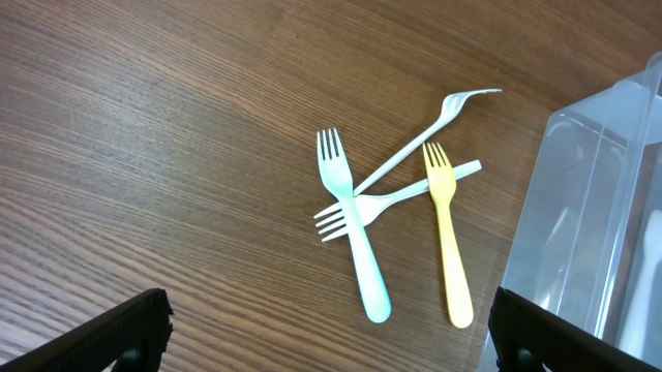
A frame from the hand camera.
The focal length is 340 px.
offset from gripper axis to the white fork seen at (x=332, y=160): 0.1 centimeters right, 2.8 centimeters down
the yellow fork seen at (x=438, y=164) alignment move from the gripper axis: 9.3 centimeters right, 3.9 centimeters down
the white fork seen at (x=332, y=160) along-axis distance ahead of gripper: 18.2 centimeters
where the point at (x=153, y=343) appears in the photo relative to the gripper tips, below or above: below
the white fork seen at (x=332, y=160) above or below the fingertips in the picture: above
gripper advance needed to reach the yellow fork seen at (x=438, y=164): 20.1 centimeters
